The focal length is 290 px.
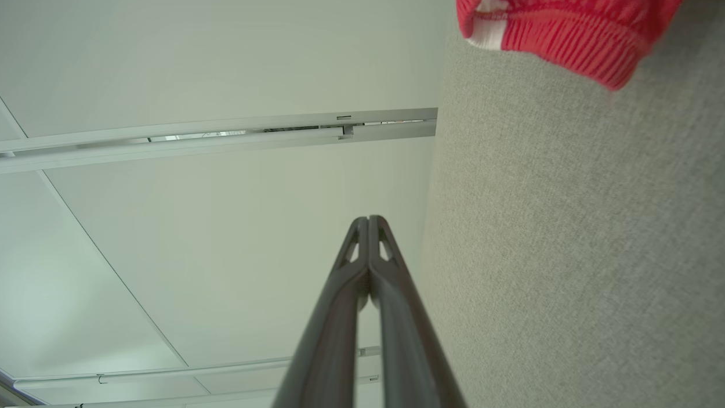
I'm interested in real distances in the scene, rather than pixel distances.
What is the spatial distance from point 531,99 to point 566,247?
0.323ft

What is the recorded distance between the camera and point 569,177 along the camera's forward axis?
164 mm

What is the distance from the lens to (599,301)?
15.1 centimetres

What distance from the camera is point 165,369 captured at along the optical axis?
3.884 ft

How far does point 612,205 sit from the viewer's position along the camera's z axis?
13.9 cm

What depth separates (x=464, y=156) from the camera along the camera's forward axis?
29.6cm

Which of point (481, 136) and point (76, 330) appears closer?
point (481, 136)

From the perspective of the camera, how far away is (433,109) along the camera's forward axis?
2.294 ft

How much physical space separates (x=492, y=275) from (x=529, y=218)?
0.075 meters

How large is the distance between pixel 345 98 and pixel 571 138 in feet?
1.876

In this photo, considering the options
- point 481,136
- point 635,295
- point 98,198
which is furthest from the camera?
point 98,198

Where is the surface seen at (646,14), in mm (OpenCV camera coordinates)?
(90, -60, 85)

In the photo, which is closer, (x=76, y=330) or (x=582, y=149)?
(x=582, y=149)

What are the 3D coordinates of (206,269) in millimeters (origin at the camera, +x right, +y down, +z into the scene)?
(-507, 212, 920)

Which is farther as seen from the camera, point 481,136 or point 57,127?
point 57,127

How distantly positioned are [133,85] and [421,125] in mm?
669

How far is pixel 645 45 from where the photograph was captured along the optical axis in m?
0.091

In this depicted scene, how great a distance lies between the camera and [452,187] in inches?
13.34

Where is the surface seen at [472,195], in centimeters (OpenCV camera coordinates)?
(10.8, -0.8, 28.3)

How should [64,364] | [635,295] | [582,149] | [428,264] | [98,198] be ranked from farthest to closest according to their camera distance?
[64,364], [98,198], [428,264], [582,149], [635,295]

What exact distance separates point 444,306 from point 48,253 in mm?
1121

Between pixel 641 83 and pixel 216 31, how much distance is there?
68.6 centimetres

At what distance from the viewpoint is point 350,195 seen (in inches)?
31.76
